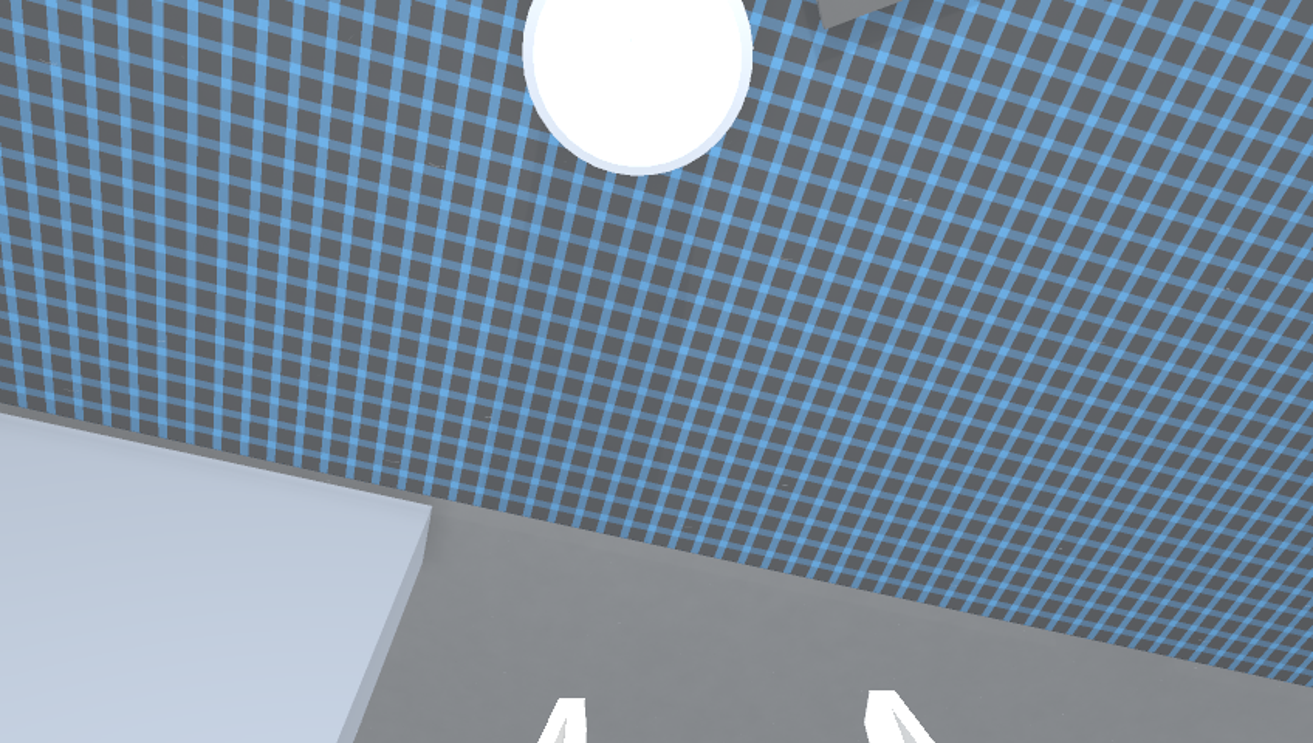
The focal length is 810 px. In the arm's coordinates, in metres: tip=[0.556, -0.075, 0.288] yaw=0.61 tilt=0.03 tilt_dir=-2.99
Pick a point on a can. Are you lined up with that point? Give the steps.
Can: at (638, 78)
Going straight down, the gripper lands at: (678, 165)
Offset right in the image ≈ -0.016 m
Offset up in the image ≈ 0.054 m
Image right, in the arm's axes = (cos(yaw), sin(yaw)) = (cos(0.61), sin(0.61)) = (0.820, 0.573)
Image up, in the arm's axes = (-sin(yaw), cos(yaw)) = (-0.573, 0.820)
Move = offset right × image right + offset up × image up = -0.016 × (0.820, 0.573) + 0.054 × (-0.573, 0.820) = (-0.044, 0.035) m
Goal = tip + move = (0.556, -0.075) + (-0.044, 0.035) = (0.512, -0.040) m
Length of the move = √((-0.044)² + 0.035²) = 0.056 m
Lined up (within 0.02 m)? 0.056 ≥ 0.02, so no
